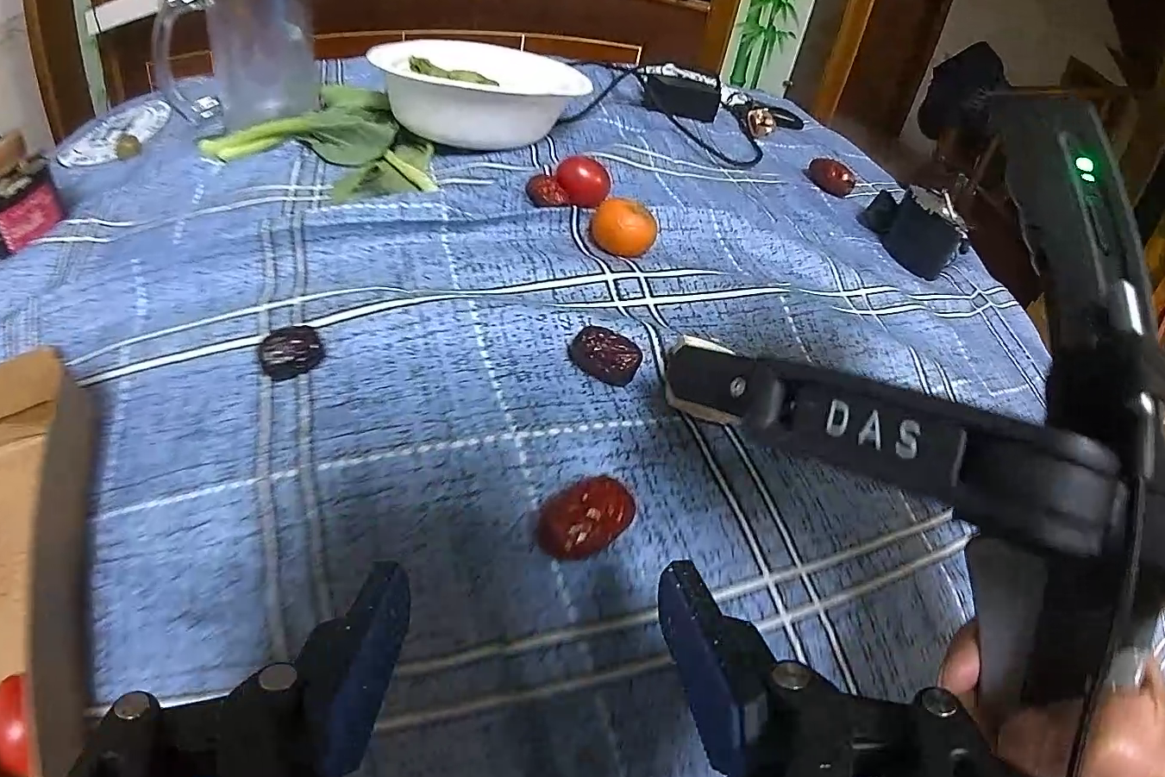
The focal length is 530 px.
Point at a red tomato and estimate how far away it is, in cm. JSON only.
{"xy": [582, 176], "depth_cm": 26.7}
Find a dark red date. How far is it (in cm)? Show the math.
Position in the image: (578, 523)
Edge pixels: (541, 547), (627, 490)
Size in pixels = sqrt((627 - 541)^2 + (547 - 490)^2) = 103 px
Actual size ≈ 3.1 cm
Distance from the camera = focal length * actual size / size in pixels = 530 * 3.1 / 103 = 16.0 cm
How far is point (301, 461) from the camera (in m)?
0.167
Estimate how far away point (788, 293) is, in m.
0.249
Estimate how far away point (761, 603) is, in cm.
15.7
